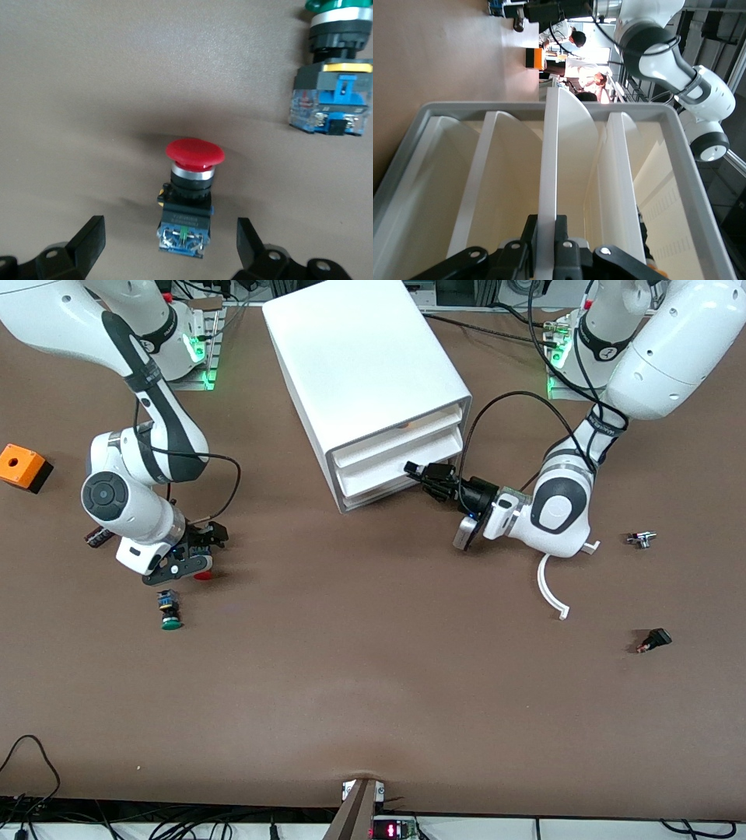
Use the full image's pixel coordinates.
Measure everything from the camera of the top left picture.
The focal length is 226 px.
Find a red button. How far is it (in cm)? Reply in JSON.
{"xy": [195, 153], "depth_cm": 14.3}
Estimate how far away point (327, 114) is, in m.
0.12
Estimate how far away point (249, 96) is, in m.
0.16
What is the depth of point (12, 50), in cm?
16.3
